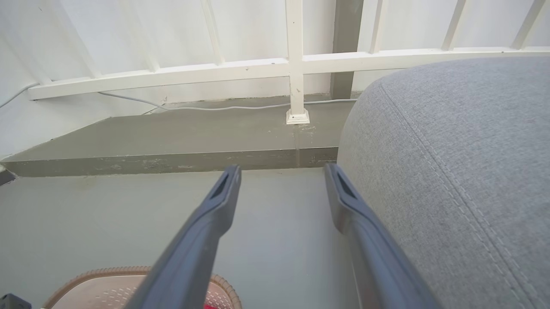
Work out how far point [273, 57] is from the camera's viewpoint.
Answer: About 77.8 cm
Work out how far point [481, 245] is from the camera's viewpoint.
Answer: About 11.8 cm
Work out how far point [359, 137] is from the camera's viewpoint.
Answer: About 27.0 cm
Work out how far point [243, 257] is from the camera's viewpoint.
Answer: About 43.5 cm
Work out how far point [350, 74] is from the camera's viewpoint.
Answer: About 73.3 cm
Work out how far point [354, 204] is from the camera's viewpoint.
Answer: About 8.1 cm
